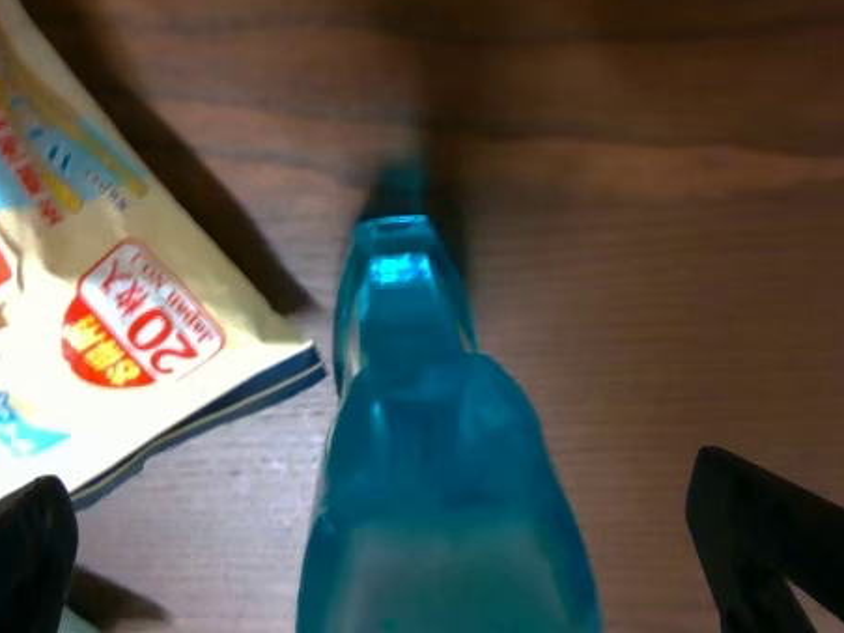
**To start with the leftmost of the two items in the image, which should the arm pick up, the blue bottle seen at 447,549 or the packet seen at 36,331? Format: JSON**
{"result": "the packet"}

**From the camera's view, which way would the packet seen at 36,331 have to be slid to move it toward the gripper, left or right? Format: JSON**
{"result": "right"}

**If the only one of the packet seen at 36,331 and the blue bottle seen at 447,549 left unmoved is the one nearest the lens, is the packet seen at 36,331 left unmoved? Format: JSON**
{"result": "no"}

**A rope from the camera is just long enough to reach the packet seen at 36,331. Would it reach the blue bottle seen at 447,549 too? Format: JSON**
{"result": "yes"}

